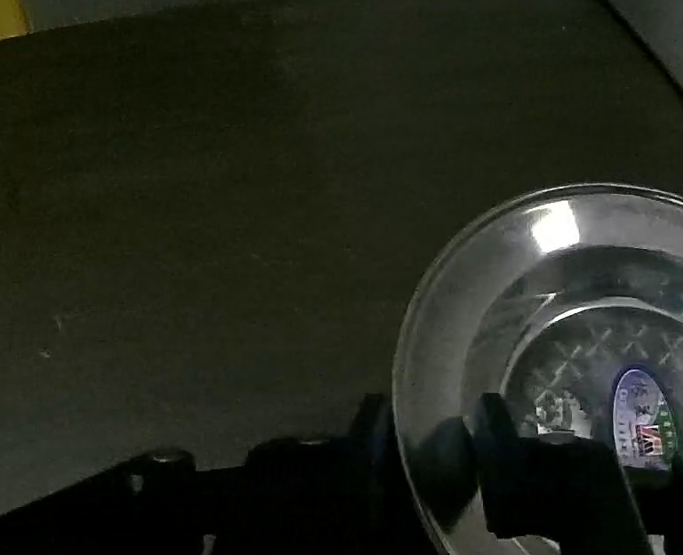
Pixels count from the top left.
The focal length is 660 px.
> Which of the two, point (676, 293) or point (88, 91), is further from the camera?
point (88, 91)
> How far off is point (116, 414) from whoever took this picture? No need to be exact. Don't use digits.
eighteen centimetres
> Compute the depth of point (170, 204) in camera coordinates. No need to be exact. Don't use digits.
twenty-two centimetres
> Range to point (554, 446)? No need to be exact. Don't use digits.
ten centimetres
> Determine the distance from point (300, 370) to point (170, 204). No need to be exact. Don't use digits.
eight centimetres
